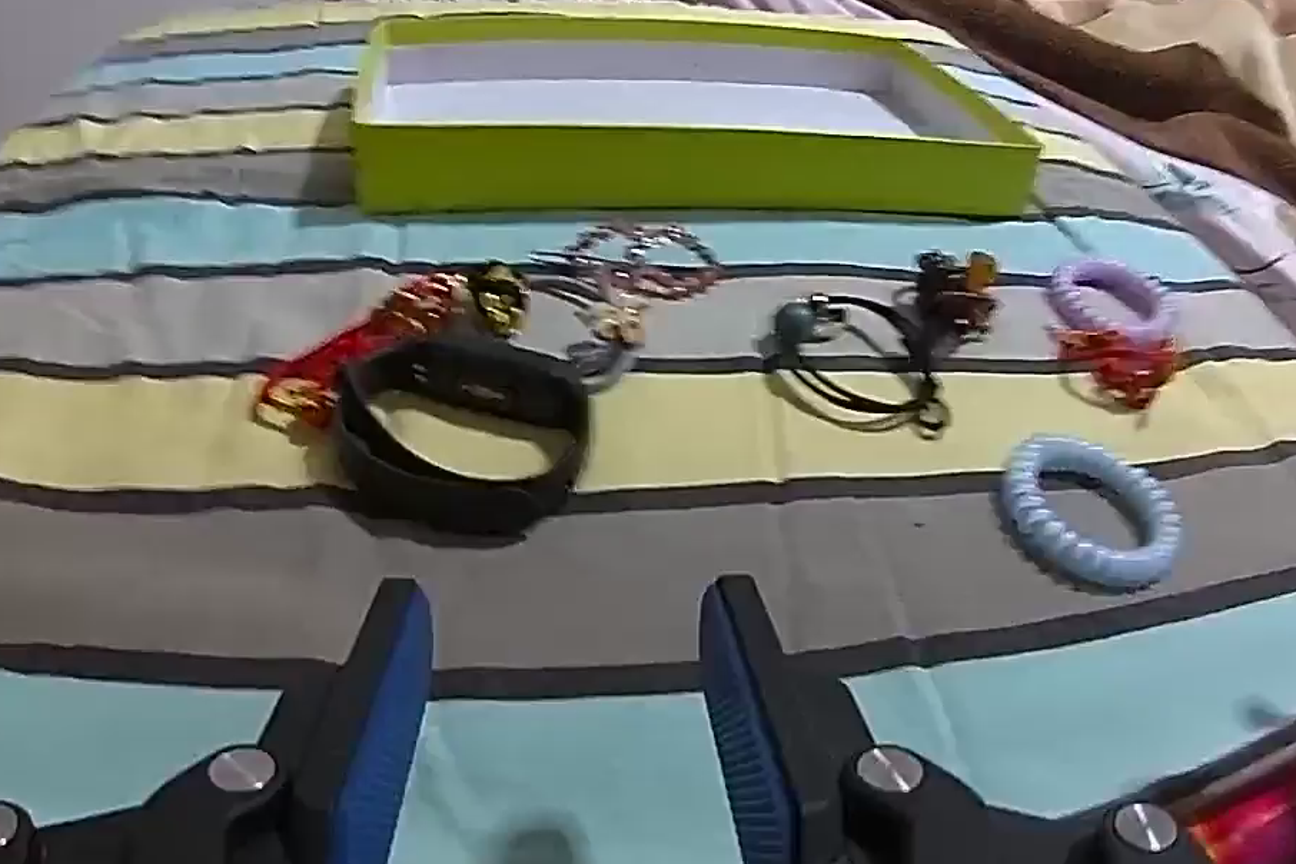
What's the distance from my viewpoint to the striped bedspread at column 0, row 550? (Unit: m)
About 0.173 m from the camera.
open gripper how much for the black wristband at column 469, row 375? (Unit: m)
Probably around 0.062 m.
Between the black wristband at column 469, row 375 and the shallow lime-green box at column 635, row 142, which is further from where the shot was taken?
It's the shallow lime-green box.
